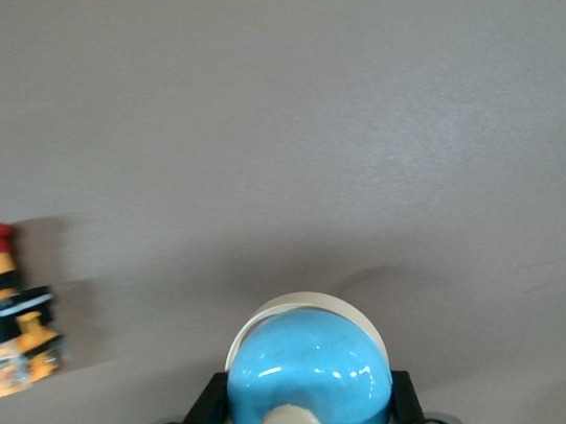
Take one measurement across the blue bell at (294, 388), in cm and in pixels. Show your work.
True span ≈ 5.4 cm
Opposite edges: (229, 400), (390, 372)
Span in the image = sqrt((390 - 229)^2 + (400 - 372)^2) = 163 px
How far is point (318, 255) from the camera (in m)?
0.196
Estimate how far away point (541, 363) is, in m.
0.198
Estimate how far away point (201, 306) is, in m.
0.200
